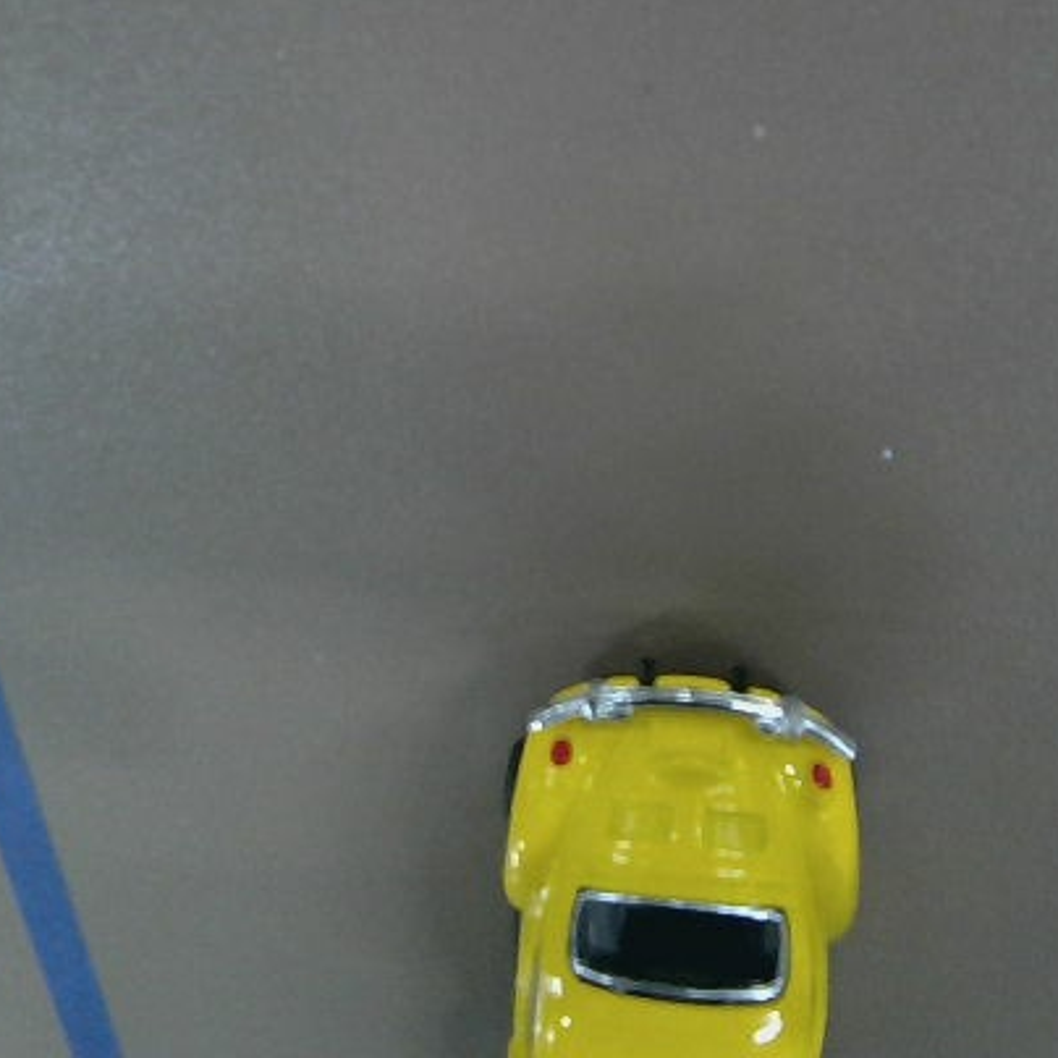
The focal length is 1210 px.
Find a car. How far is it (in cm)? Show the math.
Position in the image: (682, 855)
Edge pixels: (504, 862), (857, 862)
Size in the image = 857 - 504 = 353 px
Real size ≈ 4.6 cm
Distance from the camera = focal length × real size / size in the image = 1210 × 4.6 / 353 = 15.8 cm
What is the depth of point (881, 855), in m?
0.183
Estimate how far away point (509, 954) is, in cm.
20.5
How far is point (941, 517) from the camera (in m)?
0.156
